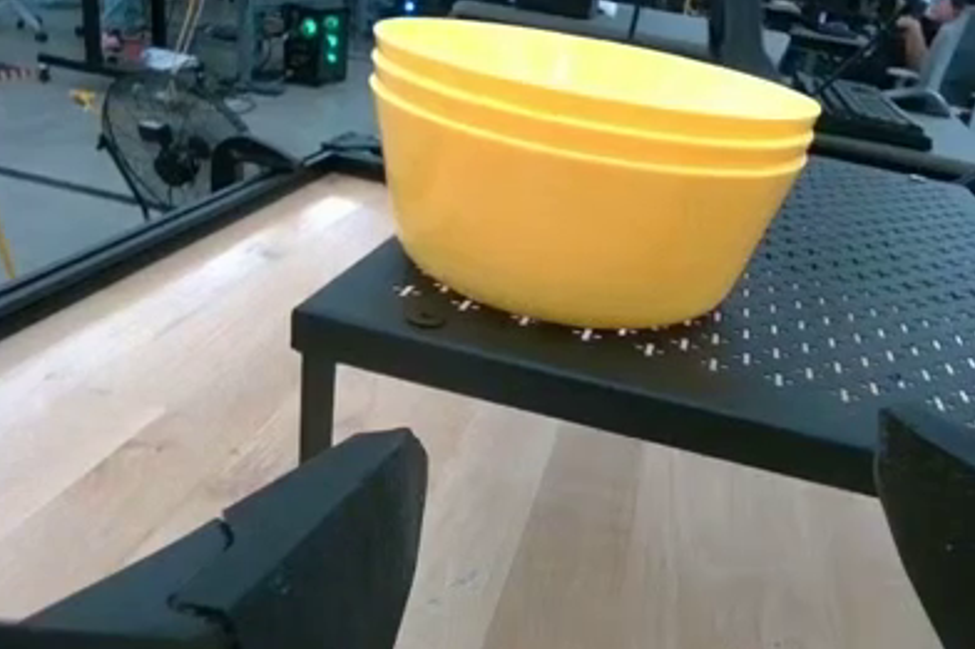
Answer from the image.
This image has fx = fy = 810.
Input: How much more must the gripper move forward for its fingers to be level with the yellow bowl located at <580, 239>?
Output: about 3.4 in
